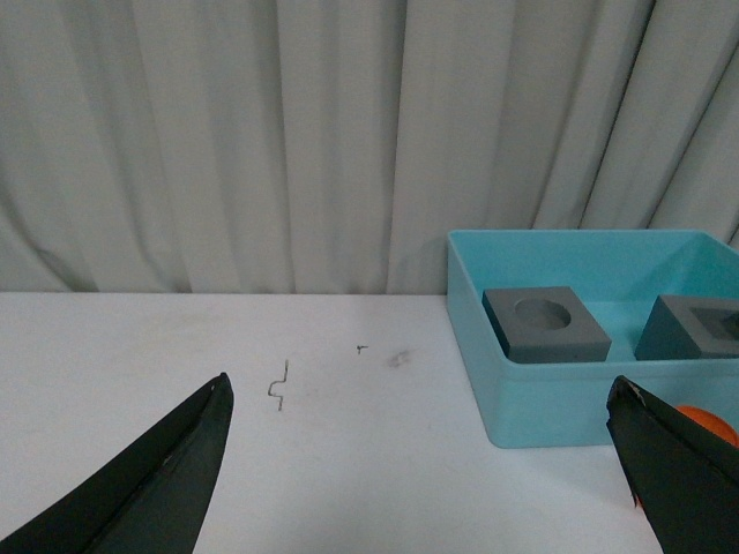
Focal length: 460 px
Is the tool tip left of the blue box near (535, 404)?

Yes.

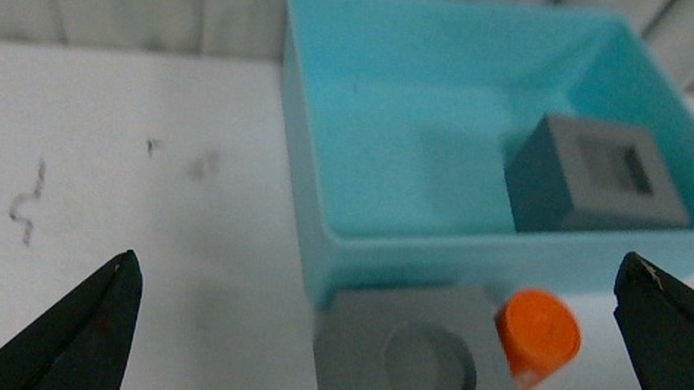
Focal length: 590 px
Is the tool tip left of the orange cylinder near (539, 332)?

Yes.

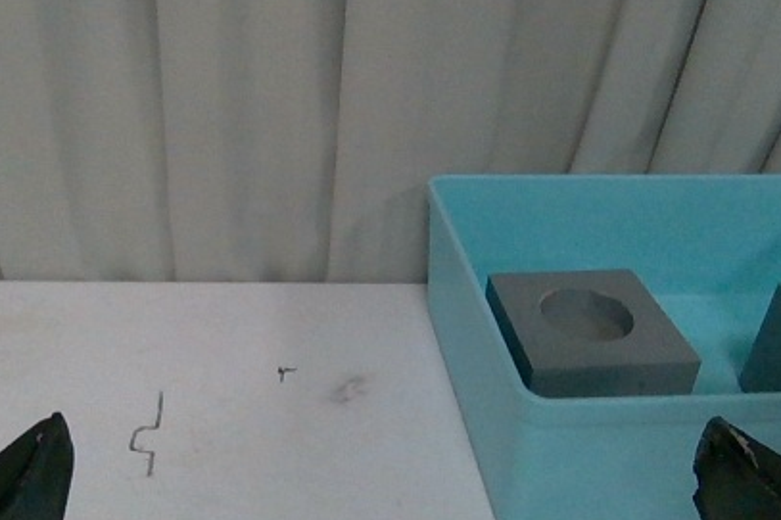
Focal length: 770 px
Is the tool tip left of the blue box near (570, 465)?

Yes.

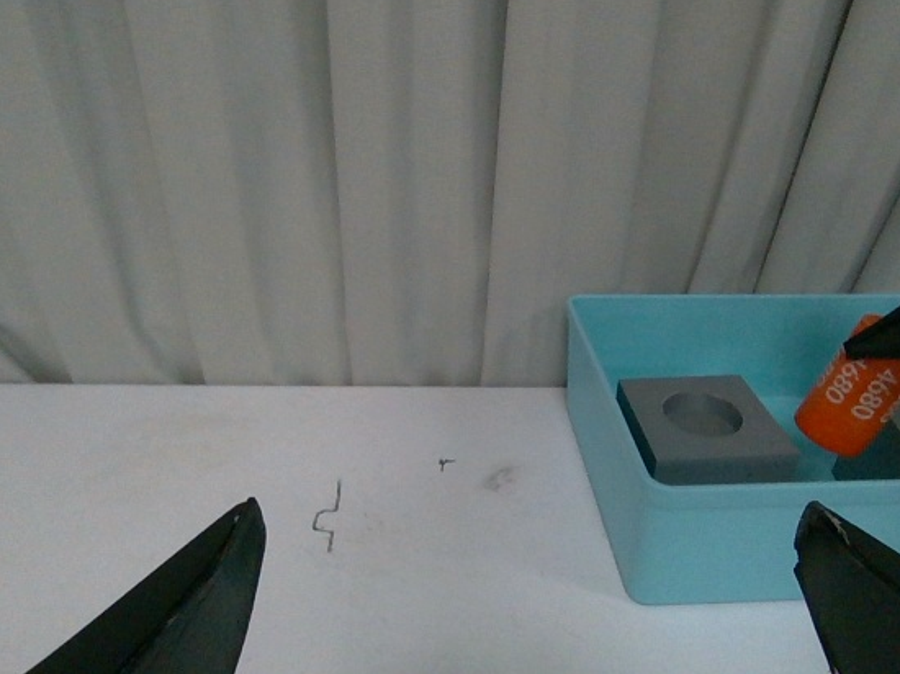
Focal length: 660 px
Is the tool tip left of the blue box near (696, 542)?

Yes.

